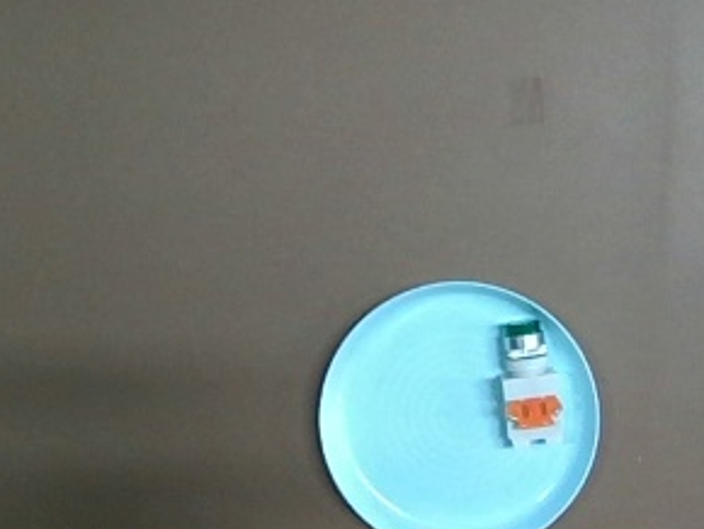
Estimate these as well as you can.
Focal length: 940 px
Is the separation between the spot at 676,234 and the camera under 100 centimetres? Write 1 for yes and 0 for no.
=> 1
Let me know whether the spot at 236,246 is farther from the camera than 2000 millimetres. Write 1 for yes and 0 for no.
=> 0
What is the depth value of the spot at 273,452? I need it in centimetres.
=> It's about 65.1 centimetres away.
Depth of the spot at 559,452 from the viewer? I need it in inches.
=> Maybe 24.4 inches.
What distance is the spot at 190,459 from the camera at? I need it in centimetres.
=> It's about 66.0 centimetres away.
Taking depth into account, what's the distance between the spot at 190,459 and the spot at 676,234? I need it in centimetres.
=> 36.3 centimetres
